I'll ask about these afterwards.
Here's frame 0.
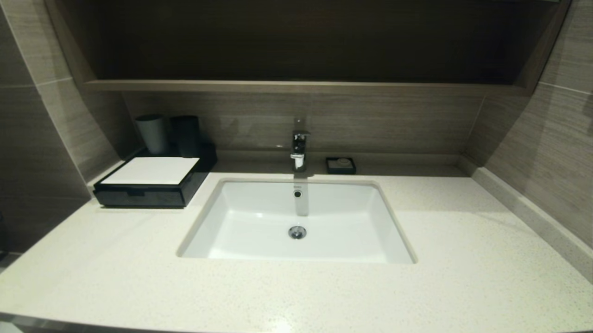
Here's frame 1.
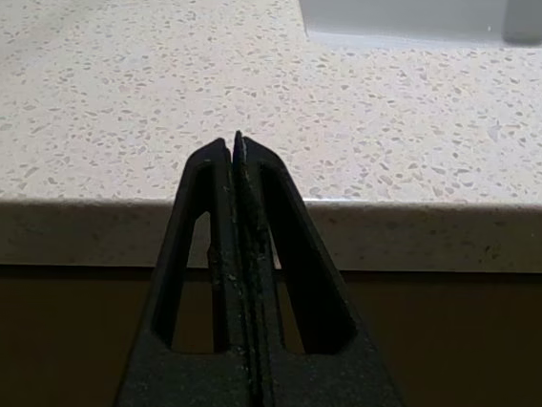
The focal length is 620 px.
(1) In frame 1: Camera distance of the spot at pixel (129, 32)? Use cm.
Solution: 35.1
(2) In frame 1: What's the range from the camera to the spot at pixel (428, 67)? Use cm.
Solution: 33.6
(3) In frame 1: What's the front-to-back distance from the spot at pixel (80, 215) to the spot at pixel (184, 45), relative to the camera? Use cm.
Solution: 9.9
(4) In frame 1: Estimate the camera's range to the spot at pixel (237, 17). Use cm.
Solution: 37.2
